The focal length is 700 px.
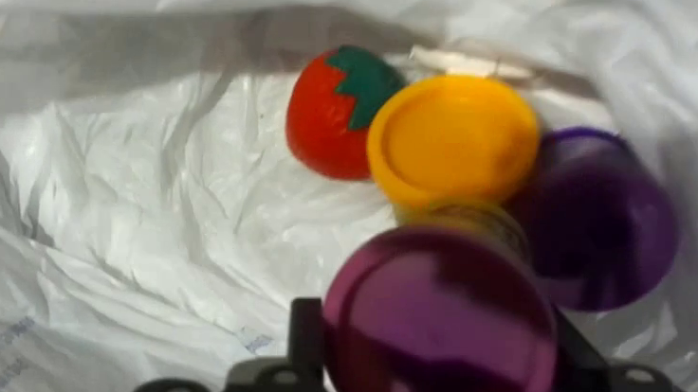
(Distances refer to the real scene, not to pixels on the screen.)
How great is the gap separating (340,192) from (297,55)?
0.184ft

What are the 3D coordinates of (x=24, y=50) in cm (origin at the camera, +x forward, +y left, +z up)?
(28.6, 13.5, 6.1)

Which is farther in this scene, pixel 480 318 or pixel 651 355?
pixel 651 355

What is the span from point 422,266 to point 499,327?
0.020 metres

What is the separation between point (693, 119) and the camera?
0.187 meters

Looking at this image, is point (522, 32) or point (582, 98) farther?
point (582, 98)

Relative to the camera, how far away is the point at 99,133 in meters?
0.296

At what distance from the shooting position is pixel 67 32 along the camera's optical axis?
280 mm

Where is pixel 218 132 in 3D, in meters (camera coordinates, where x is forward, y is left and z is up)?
(0.287, 0.054, 0.026)

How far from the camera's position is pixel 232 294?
1.000 feet

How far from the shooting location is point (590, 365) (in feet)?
0.443

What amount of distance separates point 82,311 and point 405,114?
7.31 inches

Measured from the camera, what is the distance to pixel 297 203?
0.943ft

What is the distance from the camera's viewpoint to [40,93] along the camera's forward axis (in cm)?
29.2

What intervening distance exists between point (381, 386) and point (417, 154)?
3.19 inches

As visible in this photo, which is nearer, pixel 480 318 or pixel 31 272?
pixel 480 318

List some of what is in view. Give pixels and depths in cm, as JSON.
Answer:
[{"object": "yellow-lidded pot", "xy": [454, 141], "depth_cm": 21.1}, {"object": "purple pot", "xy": [601, 223], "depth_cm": 20.3}]

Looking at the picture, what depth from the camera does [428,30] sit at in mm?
202
